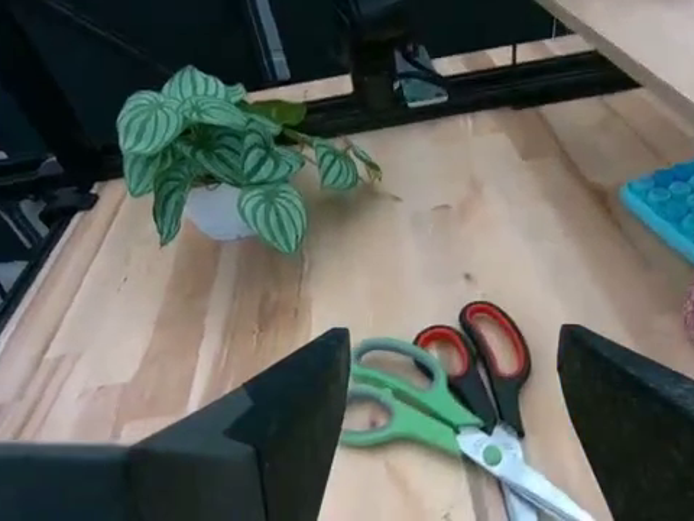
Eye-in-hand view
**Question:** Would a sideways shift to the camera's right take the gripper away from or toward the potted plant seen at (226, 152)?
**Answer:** Away from.

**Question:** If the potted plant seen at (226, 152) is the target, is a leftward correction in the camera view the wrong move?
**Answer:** No.

